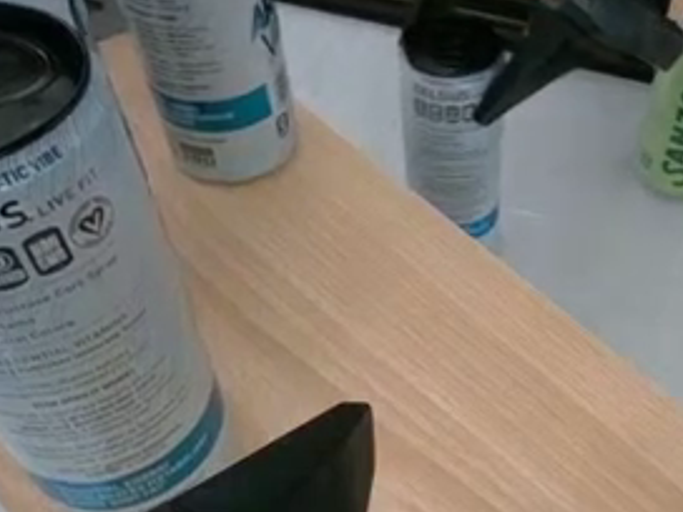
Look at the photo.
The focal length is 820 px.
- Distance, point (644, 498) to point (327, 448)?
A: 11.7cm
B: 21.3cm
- B
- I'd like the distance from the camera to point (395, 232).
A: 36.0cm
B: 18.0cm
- A
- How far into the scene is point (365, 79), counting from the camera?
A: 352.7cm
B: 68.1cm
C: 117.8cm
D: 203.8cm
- B
